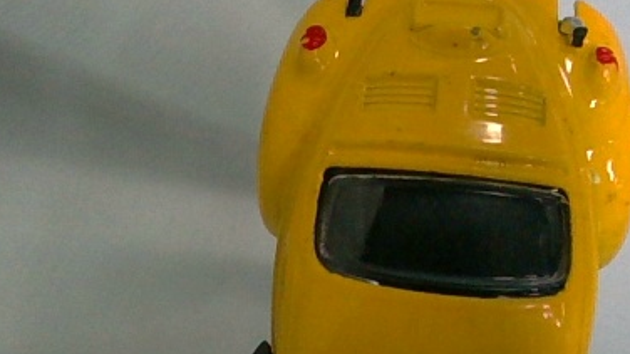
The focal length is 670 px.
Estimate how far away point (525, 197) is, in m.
0.073
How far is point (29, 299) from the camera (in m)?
0.160
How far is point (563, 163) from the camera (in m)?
0.074
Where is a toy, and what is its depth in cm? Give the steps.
Location: (449, 163)
Endpoints: (275, 274), (595, 274)
Apparent span = 595 − 275 = 320 px
Real span ≈ 3.5 cm
Distance = focal length × real span ÷ apparent span = 670 × 3.5 ÷ 320 = 7.3 cm
